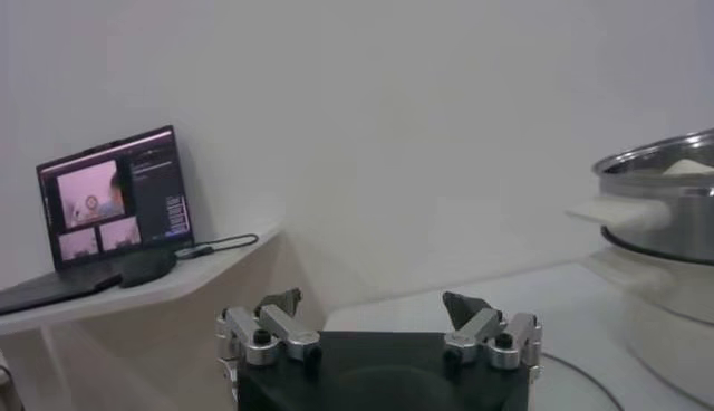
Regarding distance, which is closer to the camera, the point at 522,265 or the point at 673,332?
the point at 673,332

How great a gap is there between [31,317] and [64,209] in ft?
1.342

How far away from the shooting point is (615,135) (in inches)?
25.69

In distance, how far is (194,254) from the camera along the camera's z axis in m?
0.610

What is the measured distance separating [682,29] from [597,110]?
0.559 ft

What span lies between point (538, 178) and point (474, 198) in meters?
0.121

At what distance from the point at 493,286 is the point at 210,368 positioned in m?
0.670

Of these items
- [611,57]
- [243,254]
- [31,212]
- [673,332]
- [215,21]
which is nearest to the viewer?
[673,332]

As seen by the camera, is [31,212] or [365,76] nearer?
[365,76]

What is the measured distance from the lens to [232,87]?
74.7cm

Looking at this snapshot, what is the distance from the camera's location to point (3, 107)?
2.724 ft

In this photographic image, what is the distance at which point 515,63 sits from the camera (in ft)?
2.158

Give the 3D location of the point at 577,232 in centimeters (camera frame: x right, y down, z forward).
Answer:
(41.2, 4.9, 68.7)

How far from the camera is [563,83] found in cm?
65.1

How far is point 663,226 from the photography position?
1.029 ft

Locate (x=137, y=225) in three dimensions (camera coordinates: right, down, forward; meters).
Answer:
(-0.468, 0.038, 0.771)

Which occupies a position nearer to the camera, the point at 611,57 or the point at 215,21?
the point at 611,57

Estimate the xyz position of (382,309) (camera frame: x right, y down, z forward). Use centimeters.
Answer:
(4.5, 19.9, 71.3)

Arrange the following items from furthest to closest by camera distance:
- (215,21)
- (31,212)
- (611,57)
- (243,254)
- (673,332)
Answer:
(31,212) → (215,21) → (611,57) → (243,254) → (673,332)

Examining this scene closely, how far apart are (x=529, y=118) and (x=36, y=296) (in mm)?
868

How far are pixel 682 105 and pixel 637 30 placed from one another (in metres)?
0.150

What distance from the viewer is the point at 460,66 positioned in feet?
2.208

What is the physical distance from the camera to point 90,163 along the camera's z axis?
0.788 m
